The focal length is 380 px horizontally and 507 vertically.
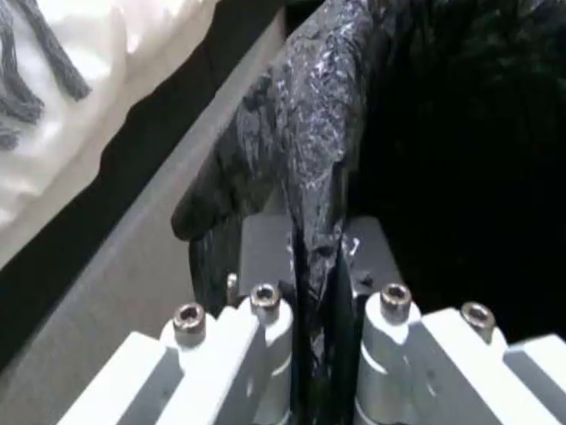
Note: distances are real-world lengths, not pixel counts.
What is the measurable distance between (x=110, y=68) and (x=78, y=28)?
4.4 centimetres

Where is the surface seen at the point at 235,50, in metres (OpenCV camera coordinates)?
(-0.097, -0.242, 0.756)

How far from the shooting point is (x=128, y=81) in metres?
0.442

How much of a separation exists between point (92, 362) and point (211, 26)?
0.448 metres

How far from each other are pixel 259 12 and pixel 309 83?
31.48 inches

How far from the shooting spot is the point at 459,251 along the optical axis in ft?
0.743

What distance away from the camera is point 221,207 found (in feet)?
0.543

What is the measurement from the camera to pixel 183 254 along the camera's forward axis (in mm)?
593

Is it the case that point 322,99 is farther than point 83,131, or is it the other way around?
point 83,131

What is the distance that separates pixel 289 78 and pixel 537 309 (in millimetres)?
188

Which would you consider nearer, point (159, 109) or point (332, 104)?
point (332, 104)

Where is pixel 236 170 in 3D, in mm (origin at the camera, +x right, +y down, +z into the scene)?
(-19, -13, 154)

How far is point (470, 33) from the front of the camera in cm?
16.4

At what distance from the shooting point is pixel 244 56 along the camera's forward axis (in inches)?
31.29

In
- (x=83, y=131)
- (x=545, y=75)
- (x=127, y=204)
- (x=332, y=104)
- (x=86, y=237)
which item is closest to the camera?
(x=332, y=104)

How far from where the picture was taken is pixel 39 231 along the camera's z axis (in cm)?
36.8

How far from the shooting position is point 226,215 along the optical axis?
0.164 meters

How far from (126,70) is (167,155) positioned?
0.507 ft

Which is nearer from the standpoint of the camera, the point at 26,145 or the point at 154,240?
the point at 26,145

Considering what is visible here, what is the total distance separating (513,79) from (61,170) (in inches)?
14.10

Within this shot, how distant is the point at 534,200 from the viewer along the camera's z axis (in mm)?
207

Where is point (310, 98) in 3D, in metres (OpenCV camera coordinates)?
(0.008, -0.026, 0.115)

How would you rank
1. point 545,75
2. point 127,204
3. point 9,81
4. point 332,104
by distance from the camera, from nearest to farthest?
point 332,104 < point 545,75 < point 9,81 < point 127,204
